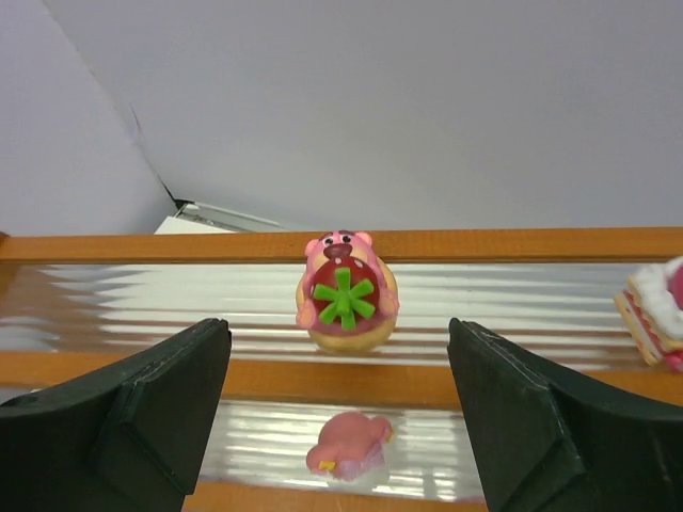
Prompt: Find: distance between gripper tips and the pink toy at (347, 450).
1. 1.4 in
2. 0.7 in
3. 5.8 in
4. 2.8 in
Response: 3. 5.8 in

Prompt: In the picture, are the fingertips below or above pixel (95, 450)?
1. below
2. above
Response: 2. above

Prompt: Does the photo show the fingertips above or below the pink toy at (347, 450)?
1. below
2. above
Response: 2. above

